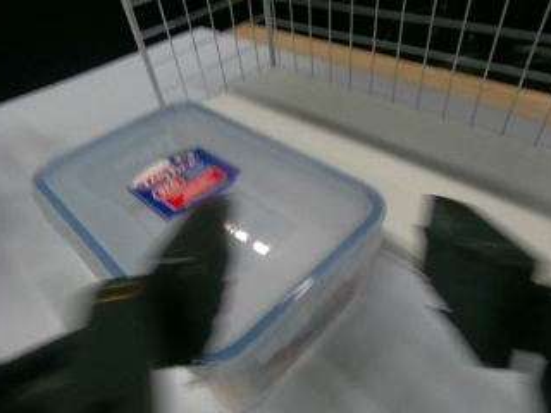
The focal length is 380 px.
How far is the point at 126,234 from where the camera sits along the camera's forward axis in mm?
185

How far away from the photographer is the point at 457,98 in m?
0.36

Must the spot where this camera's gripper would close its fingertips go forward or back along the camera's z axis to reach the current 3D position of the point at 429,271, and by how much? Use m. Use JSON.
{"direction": "back", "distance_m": 0.021}

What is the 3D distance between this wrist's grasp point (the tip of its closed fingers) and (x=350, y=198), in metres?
0.08

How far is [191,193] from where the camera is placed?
7.92 inches

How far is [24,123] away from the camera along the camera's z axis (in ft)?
1.42

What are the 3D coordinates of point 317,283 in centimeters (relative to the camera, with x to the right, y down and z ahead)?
(1.8, 3.2, 15.6)

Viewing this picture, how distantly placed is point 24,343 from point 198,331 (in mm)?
206

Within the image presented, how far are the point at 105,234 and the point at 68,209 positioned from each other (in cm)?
3.7

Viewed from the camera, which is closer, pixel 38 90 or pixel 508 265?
pixel 508 265

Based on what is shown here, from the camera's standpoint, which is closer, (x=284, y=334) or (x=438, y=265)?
(x=438, y=265)

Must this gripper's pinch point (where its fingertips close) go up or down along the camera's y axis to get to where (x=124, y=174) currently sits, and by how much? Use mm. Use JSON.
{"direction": "up", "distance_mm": 25}

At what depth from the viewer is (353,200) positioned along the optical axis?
0.19 meters

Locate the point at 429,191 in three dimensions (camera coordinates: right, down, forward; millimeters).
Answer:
(110, -10, 262)

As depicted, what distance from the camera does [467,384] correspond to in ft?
0.59

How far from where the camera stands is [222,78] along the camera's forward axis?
1.512 feet

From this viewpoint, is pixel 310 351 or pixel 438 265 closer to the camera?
pixel 438 265

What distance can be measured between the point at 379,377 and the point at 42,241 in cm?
25.6

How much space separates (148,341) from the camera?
56 mm

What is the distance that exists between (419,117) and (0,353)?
1.157 ft

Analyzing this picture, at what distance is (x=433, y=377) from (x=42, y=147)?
15.94 inches

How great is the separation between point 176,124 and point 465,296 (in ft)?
0.74

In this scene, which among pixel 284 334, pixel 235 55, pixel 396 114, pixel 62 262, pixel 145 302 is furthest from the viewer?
pixel 235 55

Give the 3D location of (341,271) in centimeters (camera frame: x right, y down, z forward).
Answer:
(3.0, 2.9, 16.6)

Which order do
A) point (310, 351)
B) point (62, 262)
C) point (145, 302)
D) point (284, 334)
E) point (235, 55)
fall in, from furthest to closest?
point (235, 55) → point (62, 262) → point (310, 351) → point (284, 334) → point (145, 302)

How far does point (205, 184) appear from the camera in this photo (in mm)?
206

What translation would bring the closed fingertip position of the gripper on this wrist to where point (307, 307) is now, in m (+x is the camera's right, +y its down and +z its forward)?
(0.000, 0.035, 0.043)
